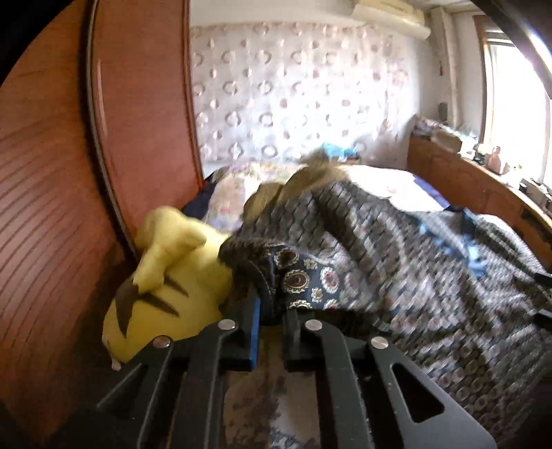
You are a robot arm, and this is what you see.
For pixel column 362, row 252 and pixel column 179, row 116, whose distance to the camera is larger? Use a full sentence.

Of the pair pixel column 362, row 252 and pixel column 179, row 116, the one farther out is pixel column 179, row 116.

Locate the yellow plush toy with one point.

column 166, row 276

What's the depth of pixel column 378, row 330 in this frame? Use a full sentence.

Pixel column 378, row 330 has a depth from the camera of 15.3 cm.

